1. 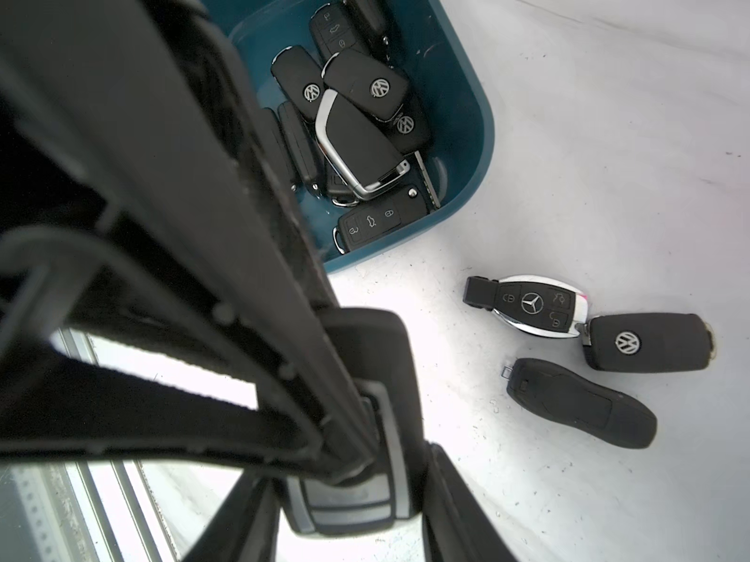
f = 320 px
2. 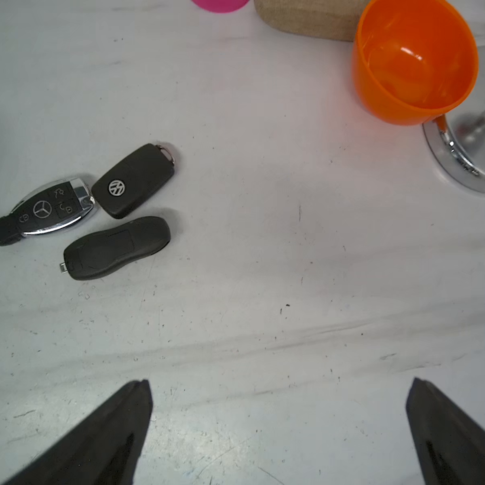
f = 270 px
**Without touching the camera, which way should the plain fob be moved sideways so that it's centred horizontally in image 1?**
Left.

